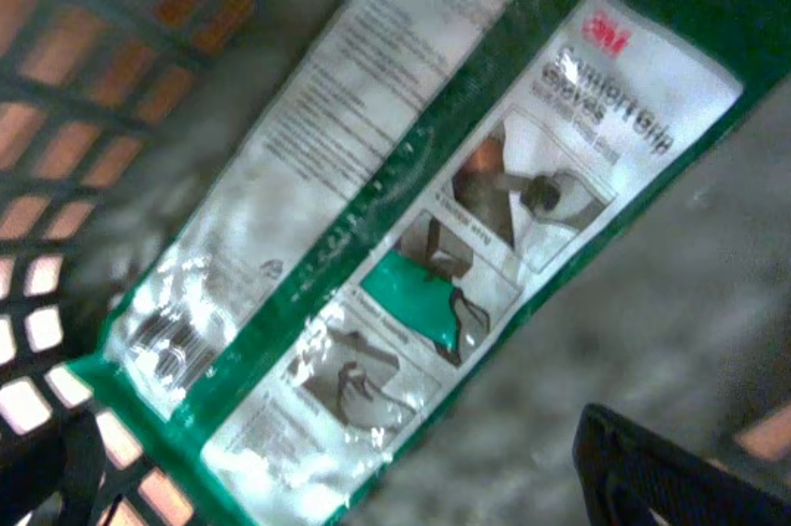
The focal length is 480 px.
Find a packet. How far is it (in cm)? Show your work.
Position in the image: (480, 127)
Opposite edges: (303, 61), (542, 301)
Span in pixels = √((542 − 303)² + (301 − 61)²) = 339 px
Real span ≈ 13.1 cm
Depth = focal length × real span / span in pixels = 480 × 13.1 / 339 = 18.5 cm
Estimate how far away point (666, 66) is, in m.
0.16
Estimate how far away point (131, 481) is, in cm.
20.2
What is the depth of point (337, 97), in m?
0.18
